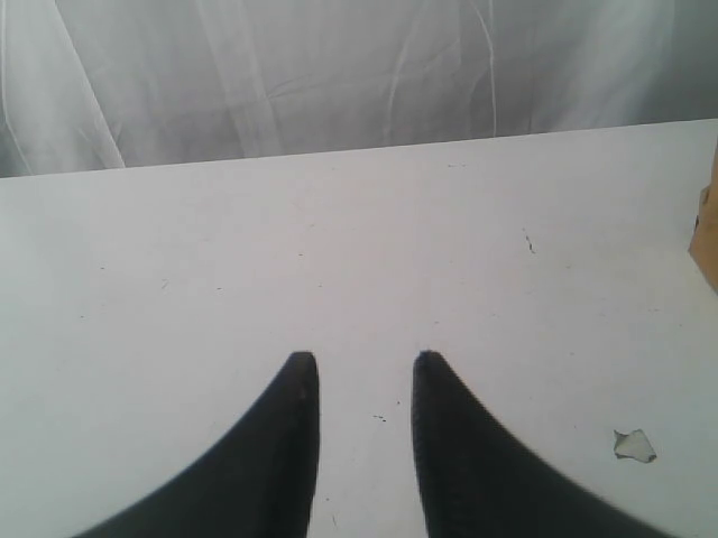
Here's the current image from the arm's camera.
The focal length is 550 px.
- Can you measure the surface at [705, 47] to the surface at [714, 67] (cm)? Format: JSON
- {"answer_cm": 2.9}
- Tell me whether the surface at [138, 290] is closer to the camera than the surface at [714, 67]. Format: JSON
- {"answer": true}
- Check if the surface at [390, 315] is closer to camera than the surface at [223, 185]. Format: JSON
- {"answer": true}
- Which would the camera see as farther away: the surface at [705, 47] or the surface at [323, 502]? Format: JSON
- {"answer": "surface at [705, 47]"}
